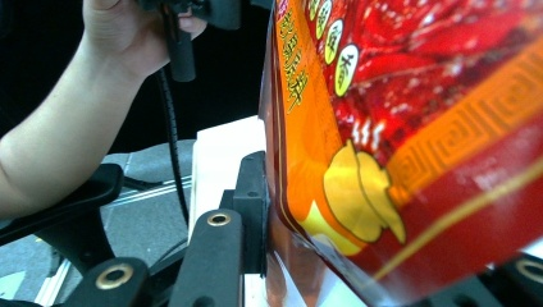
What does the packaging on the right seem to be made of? Shiny, flexible plastic film
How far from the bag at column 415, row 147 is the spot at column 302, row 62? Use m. 0.046
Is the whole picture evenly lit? No, the package is brightly lit while the background at the top left is almost black.
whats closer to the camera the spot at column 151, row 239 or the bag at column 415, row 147 bag at column 415, row 147
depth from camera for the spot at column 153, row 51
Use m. 0.290
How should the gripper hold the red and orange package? Grip it firmly enough that it doesn't slip, but gently so that the packaging isn't crushed or torn.
